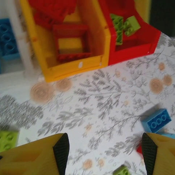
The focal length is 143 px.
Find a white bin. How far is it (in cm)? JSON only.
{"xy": [23, 54], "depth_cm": 19.4}
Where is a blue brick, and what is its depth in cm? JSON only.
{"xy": [156, 120], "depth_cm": 31.1}
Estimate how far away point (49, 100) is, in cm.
26.5
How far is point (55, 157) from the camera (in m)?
0.071
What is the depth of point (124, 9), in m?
0.343
